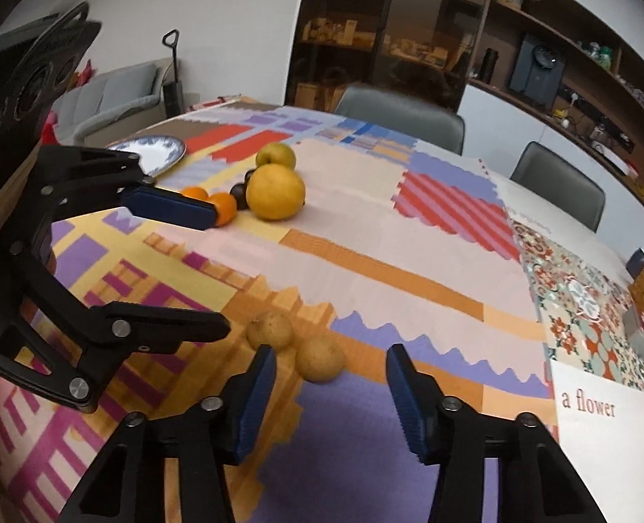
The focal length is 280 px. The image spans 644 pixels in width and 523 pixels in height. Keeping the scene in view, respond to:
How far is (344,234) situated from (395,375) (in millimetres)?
176

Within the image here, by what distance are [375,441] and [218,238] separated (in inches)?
7.79

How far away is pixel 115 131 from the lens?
4.414 feet

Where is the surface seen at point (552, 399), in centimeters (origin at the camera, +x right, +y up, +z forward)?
(18.5, -10.8, 14.4)

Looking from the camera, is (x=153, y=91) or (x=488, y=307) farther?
(x=153, y=91)

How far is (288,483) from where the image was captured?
0.339 ft

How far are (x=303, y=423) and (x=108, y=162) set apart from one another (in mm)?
183

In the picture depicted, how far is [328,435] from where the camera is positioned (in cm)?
12.7

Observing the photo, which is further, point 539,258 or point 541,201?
point 541,201

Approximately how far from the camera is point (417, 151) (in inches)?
21.11

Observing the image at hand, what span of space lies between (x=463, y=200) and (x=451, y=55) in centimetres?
103.6

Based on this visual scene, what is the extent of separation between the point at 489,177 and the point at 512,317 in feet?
1.449

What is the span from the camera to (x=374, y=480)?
0.109m

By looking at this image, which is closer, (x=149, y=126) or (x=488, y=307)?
(x=488, y=307)

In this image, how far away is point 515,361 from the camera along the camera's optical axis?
175mm

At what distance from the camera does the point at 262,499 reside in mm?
95

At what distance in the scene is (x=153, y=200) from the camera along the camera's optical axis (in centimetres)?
12.6

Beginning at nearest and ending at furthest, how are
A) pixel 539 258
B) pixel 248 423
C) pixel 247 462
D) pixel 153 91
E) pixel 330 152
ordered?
pixel 248 423, pixel 247 462, pixel 539 258, pixel 330 152, pixel 153 91

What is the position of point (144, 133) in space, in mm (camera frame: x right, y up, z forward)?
(-365, 268, 441)

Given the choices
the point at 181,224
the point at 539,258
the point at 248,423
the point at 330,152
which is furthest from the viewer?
the point at 330,152

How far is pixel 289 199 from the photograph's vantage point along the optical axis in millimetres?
238

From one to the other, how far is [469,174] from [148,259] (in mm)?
573

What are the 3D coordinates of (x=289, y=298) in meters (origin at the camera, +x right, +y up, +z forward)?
(-0.023, -0.026, 0.195)
